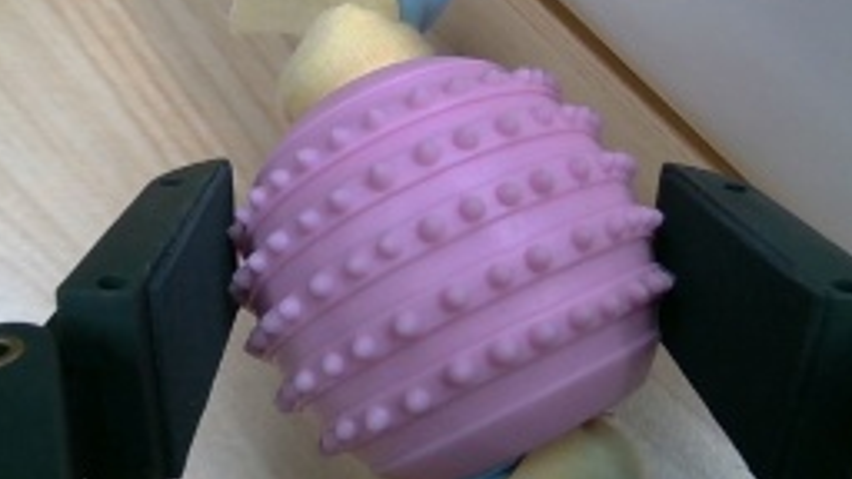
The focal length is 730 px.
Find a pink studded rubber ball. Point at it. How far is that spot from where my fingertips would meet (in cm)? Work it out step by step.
Where the fingertips would meet: at (442, 231), depth ≈ 11.2 cm
Pink studded rubber ball: at (450, 281), depth ≈ 7.6 cm
Ahead = object depth − fingertip depth = 7.6 − 11.2 = -3.6 cm
Right of the fingertips ≈ -0.2 cm
Down from the fingertips ≈ 0.3 cm
Total distance = √(ahead² + right² + down²) = √((-3.6)² + (-0.2)² + 0.3²) = 3.6 cm
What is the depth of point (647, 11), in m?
0.138
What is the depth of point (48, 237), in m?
0.149
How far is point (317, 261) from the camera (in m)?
0.083
